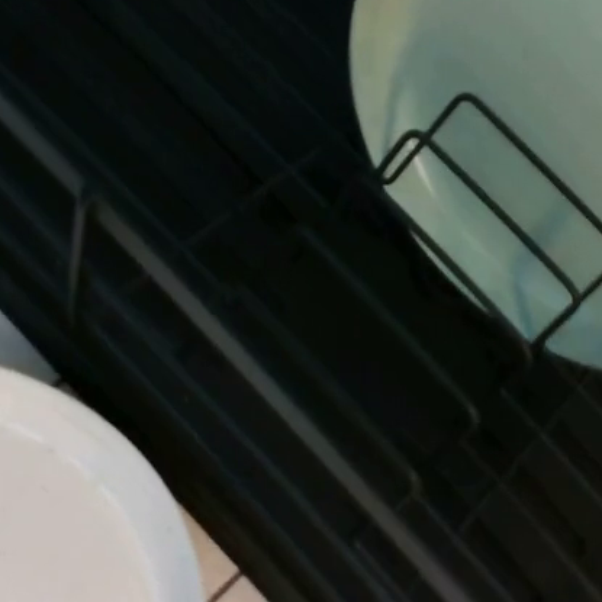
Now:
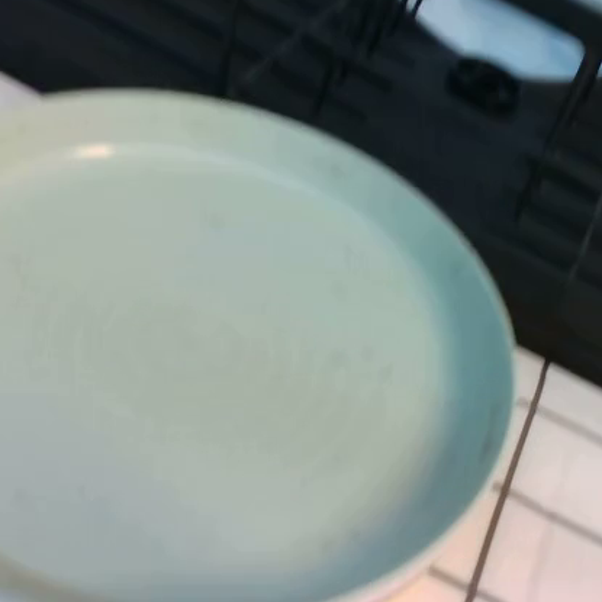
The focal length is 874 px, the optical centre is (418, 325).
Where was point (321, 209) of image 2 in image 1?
[86, 526]
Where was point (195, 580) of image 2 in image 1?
out of view
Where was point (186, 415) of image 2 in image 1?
out of view
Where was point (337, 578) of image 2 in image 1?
out of view
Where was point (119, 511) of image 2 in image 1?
out of view
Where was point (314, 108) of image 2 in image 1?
[185, 329]
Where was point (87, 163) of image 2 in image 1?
out of view
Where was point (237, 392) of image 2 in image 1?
out of view
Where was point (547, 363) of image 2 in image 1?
out of view
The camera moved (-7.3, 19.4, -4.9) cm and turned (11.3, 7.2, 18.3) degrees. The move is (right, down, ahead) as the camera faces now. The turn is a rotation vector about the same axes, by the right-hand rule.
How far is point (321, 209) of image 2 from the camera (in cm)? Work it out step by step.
Same point in image 1: (86, 526)
Lens distortion: small
With the camera's turn undone = (86, 526) rotated by (-11.3, -7.2, -18.3) degrees = (44, 864)
Shift in y = 864 - 209 = 655 px
Pixels from centre = 864 - 325 = 539 px
Depth = (focal length * move down - pixels from centre * move ahead) / shift = (874 * 19.4 - 539 * (-4.9)) / 655 = (16955.6 - (-2641.1)) / 655 = 19596.7 / 655 = 29.9 cm
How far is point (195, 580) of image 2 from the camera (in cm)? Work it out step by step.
Same point in image 1: out of view, so can't triangulate
Estimated depth ~ 20.5 cm
